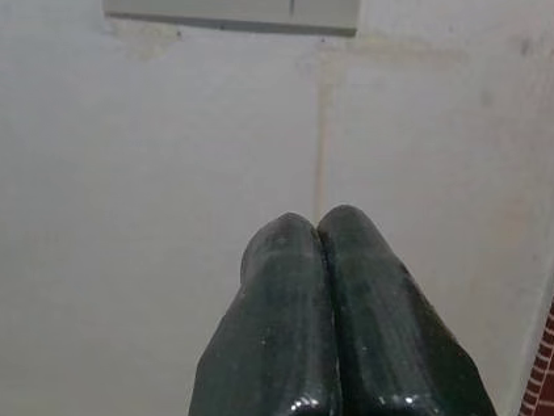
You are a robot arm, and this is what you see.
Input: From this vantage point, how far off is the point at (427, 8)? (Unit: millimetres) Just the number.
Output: 566
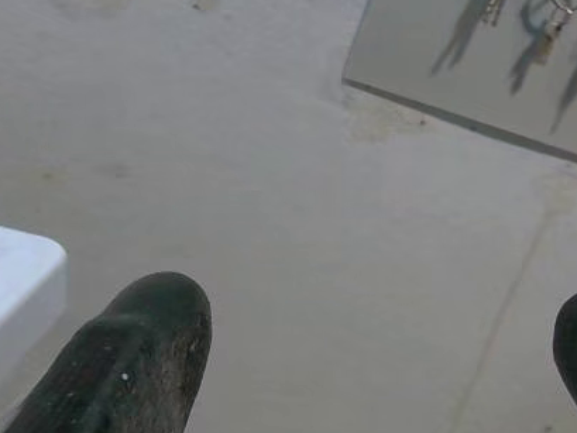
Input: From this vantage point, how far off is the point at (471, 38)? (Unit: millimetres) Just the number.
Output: 549
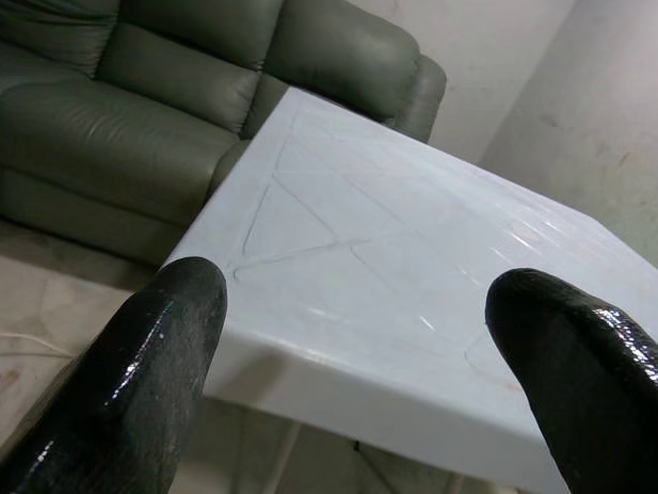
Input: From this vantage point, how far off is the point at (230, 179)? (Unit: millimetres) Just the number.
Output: 340
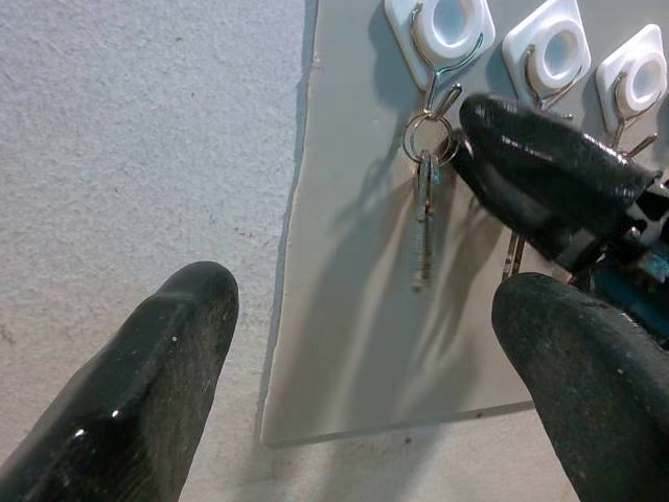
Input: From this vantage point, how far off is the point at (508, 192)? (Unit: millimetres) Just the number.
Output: 170
